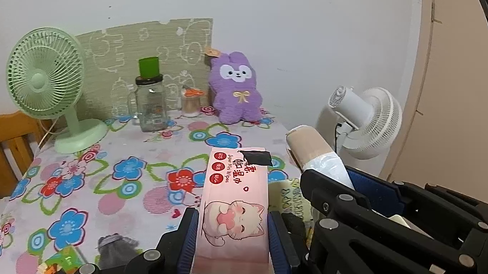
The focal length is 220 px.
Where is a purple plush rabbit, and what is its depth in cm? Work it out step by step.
Pixel: (231, 77)
Edge pixels: (214, 92), (256, 84)
Size in pixels = √((256 - 214)² + (92 - 84)²) = 43 px
True size ≈ 11.8 cm
Distance from the camera = focal length · true size / size in pixels = 220 · 11.8 / 43 = 60.4 cm
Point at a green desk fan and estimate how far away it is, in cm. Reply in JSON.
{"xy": [46, 90], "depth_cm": 32.6}
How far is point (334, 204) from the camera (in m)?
0.086
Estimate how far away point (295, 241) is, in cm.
8.7
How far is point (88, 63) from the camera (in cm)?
51.4
